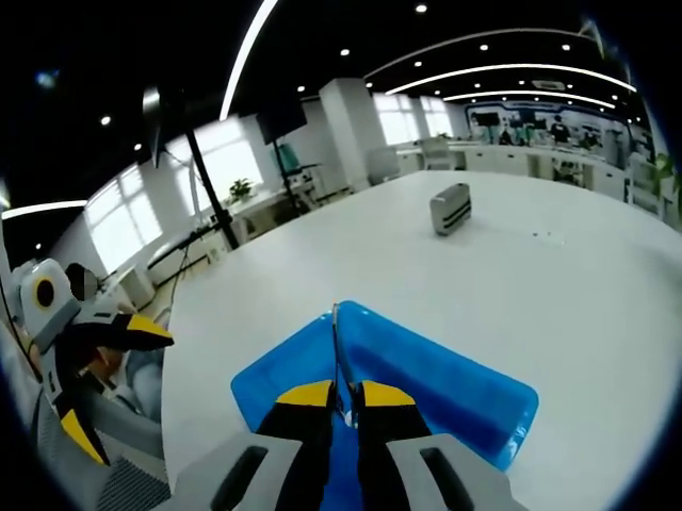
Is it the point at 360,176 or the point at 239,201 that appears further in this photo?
the point at 360,176

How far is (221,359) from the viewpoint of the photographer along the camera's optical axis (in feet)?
0.785

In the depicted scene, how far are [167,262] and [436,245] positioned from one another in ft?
14.293

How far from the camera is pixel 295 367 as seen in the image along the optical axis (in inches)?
6.72

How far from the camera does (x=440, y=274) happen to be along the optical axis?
273 mm

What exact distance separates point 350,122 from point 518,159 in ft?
9.272

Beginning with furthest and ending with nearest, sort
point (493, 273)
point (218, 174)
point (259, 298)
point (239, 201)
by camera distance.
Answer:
point (218, 174)
point (239, 201)
point (259, 298)
point (493, 273)

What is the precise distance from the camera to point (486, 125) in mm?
3581

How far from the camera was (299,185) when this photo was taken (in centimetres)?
216.3

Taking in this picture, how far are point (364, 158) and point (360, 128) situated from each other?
23.16 inches

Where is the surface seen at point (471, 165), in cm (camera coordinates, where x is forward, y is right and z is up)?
(209.9, 148.2, 125.0)

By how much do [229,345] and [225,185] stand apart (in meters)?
4.060

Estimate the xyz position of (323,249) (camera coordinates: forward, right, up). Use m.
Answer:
(0.445, -0.041, 0.046)

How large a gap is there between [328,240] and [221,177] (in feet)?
12.847

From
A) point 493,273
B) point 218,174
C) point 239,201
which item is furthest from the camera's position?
point 218,174

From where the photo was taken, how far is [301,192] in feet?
7.115

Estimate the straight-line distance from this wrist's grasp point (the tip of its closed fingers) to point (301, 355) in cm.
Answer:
6.2

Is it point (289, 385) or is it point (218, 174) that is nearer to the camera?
point (289, 385)

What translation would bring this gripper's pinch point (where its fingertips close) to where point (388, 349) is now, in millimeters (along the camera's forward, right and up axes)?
(40, 30, 2)

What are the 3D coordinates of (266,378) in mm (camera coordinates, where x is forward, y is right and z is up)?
(156, -61, -83)

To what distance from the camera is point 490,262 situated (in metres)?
0.259

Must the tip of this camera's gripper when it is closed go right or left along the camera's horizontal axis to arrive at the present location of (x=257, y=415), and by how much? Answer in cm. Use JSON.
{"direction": "left", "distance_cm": 6.3}

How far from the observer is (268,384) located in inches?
6.14

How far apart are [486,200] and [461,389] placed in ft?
1.667

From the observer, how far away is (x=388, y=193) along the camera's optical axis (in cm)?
73.6

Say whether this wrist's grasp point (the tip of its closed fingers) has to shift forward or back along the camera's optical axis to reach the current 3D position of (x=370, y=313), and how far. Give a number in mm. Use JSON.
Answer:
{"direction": "forward", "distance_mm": 44}

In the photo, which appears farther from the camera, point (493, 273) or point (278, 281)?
point (278, 281)
